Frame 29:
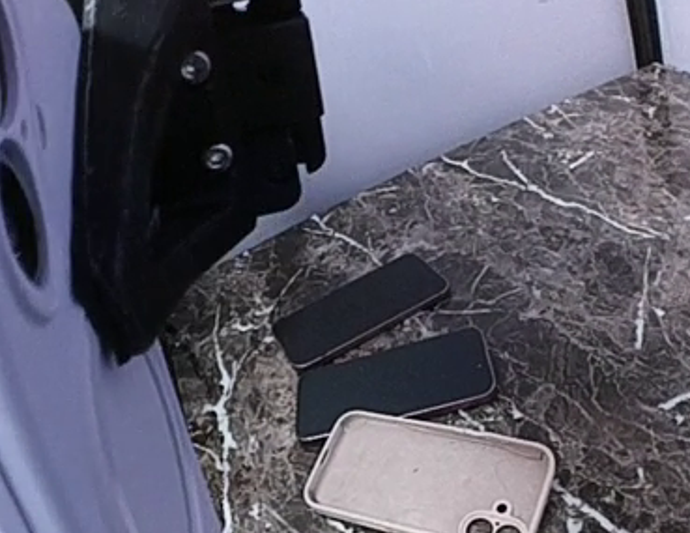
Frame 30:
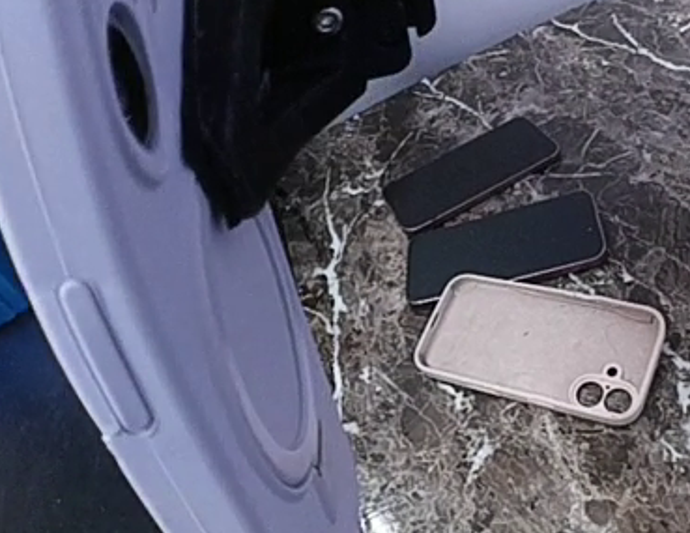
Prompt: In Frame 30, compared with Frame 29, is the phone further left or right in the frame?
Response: right

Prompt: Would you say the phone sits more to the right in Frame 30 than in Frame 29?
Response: yes

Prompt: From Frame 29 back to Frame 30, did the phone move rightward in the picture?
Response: yes

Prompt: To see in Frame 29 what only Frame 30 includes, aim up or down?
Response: down

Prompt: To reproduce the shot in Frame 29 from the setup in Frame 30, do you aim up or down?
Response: up

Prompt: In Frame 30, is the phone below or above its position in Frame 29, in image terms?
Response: above

